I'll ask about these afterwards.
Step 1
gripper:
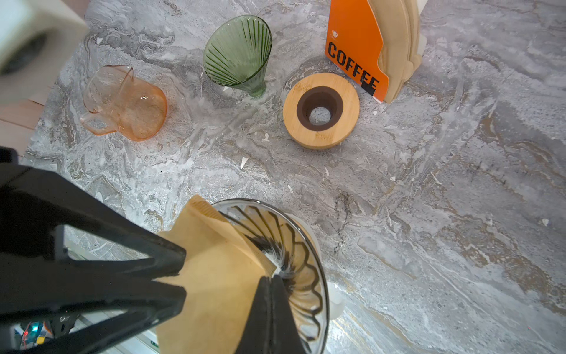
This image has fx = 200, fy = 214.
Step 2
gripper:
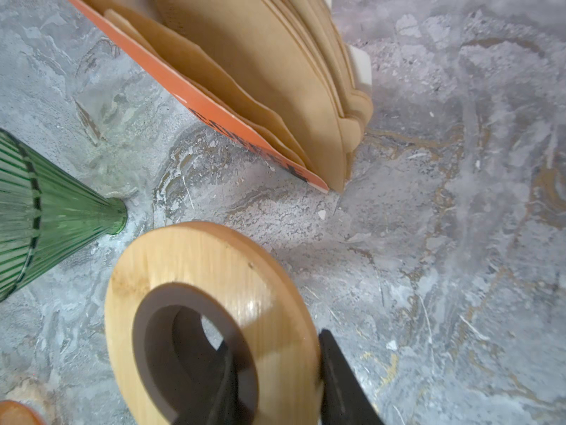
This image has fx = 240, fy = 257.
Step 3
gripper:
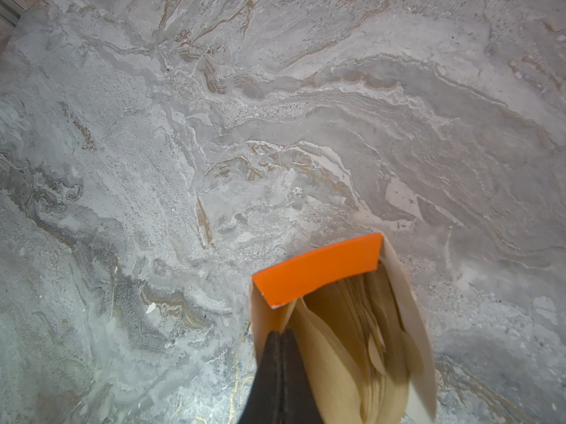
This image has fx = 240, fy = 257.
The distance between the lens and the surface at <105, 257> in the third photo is 26.4 centimetres.
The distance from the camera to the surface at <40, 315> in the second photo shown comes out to 23.2 centimetres.
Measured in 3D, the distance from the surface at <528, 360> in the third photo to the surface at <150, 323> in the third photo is 29.9 centimetres.
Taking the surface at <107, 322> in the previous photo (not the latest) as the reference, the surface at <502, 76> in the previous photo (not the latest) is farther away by 3.0 centimetres.
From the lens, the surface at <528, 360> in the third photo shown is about 15.9 centimetres away.
